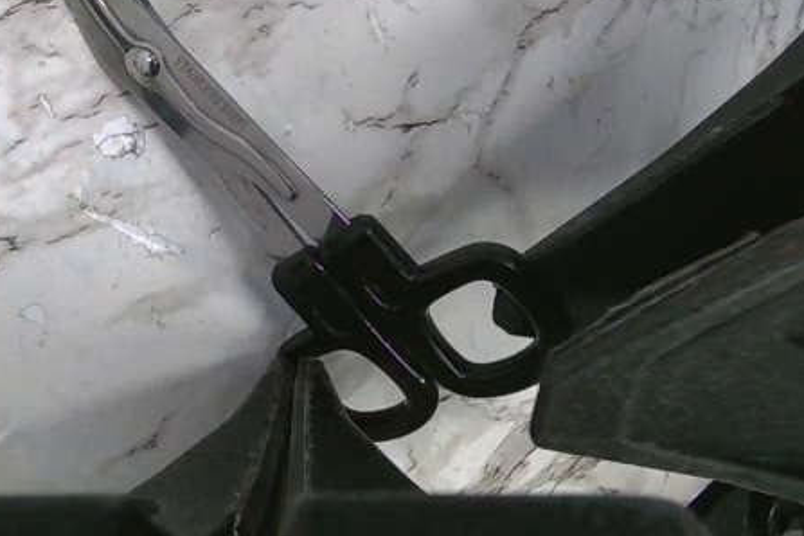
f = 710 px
Does aligning the hand with the scissors at 362,295 involve moving right? Answer yes or no.
Answer:
Yes.
